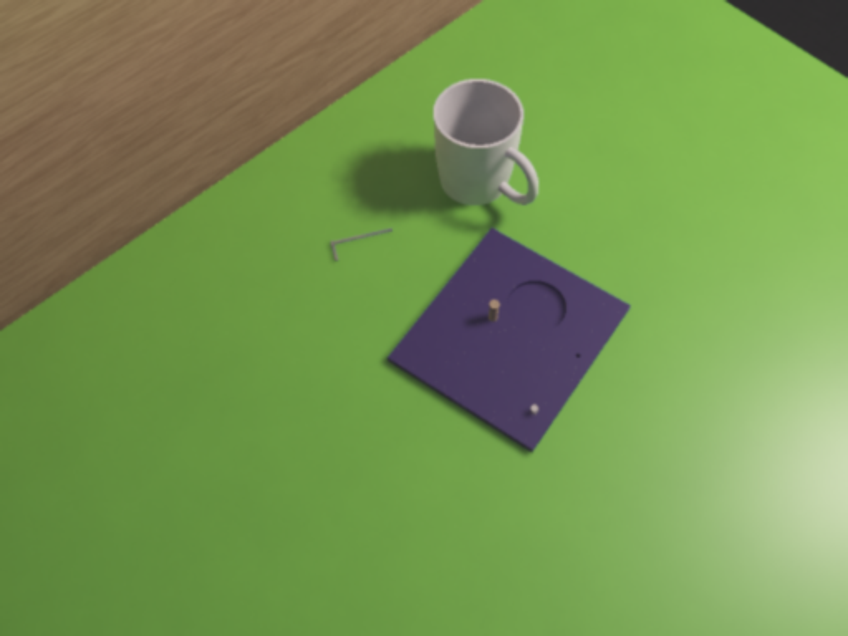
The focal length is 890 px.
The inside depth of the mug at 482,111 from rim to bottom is 8.8cm.
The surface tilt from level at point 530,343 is 0 degrees.
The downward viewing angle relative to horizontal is 61 degrees.
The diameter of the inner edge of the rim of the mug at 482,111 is 7.7cm.
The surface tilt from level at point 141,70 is 90 degrees.
